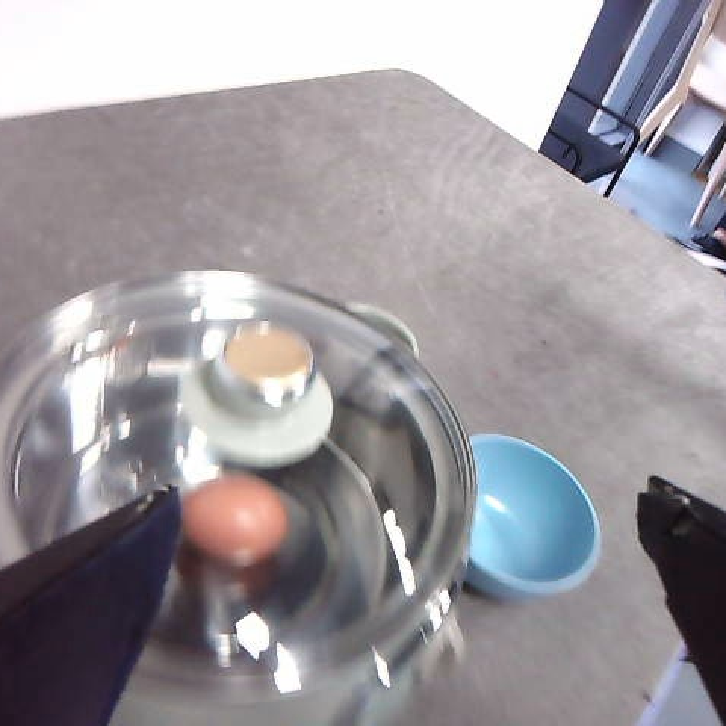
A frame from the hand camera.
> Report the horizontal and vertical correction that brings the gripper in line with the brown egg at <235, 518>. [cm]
left 9.5, down 13.4
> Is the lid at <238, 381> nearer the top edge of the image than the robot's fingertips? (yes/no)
yes
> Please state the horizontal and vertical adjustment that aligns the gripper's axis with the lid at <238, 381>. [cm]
left 7.6, down 4.1
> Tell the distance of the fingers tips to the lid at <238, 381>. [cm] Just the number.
18.5
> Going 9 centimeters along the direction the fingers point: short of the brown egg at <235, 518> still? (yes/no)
yes
